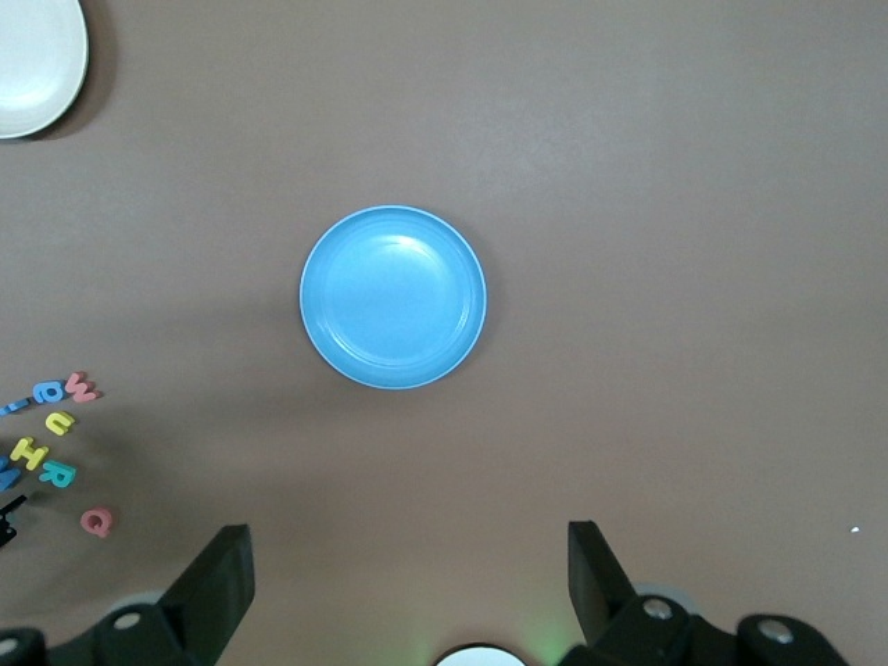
Along the tool's pointing axis, how far past the tip is the blue plate near column 393, row 292?
43.3cm.
What left/right and up/down correction puts the blue plate near column 393, row 292 dead ahead of the jaws?
4.4cm left / 5.7cm up.
